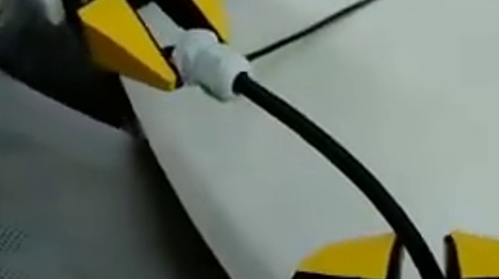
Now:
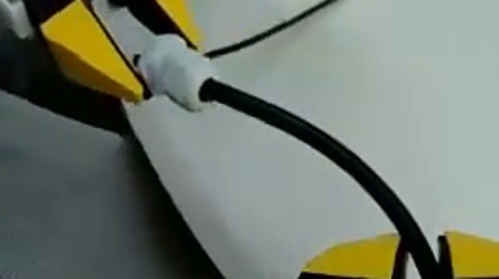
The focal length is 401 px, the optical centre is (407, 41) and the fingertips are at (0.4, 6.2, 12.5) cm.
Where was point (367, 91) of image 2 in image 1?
[375, 97]
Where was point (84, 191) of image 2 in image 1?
[91, 185]
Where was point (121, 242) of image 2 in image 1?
[126, 235]
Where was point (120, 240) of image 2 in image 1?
[124, 233]
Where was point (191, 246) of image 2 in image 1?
[196, 243]
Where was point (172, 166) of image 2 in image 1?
[179, 164]
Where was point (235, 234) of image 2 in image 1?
[240, 233]
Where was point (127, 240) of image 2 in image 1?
[131, 236]
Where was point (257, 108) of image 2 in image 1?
[273, 106]
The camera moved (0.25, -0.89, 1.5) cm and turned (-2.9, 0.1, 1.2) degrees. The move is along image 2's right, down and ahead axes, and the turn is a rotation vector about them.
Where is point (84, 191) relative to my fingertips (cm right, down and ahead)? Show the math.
Match in image 1: (91, 185)
Lens distortion: too large to triangulate
Depth: about 21.2 cm
Right of the camera: about -24.4 cm
Down from the camera: about 11.3 cm
From the fingertips = (right, down, depth) - fingertips = (-24.4, 11.3, 21.2) - (0.4, 6.2, 12.5) = (-24.8, 5.1, 8.7) cm
Between the fingers? no
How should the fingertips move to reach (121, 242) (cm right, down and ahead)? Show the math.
Match in image 1: (126, 235)
Lens distortion: too large to triangulate
Depth: about 20.6 cm
Right of the camera: about -20.5 cm
Down from the camera: about 14.5 cm
From the fingertips = (right, down, depth) - fingertips = (-20.5, 14.5, 20.6) - (0.4, 6.2, 12.5) = (-20.9, 8.3, 8.1) cm
Between the fingers? no
